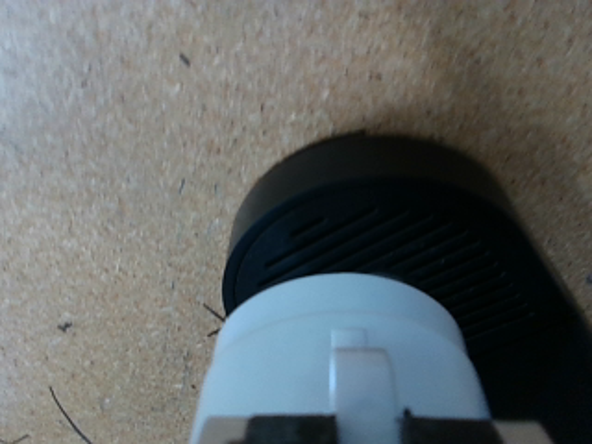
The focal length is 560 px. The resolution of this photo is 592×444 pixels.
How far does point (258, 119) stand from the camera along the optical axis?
204mm

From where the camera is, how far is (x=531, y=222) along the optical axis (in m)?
0.231

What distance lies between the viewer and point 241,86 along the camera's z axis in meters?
0.196

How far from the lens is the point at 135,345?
0.926ft

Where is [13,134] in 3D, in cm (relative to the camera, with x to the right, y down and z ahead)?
(-10.7, -3.2, 20.9)

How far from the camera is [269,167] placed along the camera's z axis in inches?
8.52

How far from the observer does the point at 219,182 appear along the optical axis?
8.71 inches

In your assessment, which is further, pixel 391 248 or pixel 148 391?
pixel 148 391

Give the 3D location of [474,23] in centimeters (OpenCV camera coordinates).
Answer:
(5.4, -6.3, 18.2)

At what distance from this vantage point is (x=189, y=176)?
219 mm

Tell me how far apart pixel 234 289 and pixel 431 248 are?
0.245 ft

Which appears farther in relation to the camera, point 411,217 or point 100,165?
point 100,165

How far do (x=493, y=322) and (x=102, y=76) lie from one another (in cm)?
17.1

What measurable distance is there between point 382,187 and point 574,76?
0.076 metres

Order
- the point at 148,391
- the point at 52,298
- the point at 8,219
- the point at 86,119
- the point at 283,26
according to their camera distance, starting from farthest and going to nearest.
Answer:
the point at 148,391
the point at 52,298
the point at 8,219
the point at 86,119
the point at 283,26

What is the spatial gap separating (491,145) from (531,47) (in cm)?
3.7

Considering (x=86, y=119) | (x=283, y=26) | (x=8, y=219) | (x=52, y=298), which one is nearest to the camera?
(x=283, y=26)

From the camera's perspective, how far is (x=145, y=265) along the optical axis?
0.249 metres

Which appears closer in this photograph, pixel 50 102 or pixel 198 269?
pixel 50 102

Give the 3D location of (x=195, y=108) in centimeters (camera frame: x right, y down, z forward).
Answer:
(-3.9, -4.0, 20.2)

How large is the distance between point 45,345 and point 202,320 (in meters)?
0.083

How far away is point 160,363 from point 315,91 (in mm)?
170

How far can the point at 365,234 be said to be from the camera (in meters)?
0.197
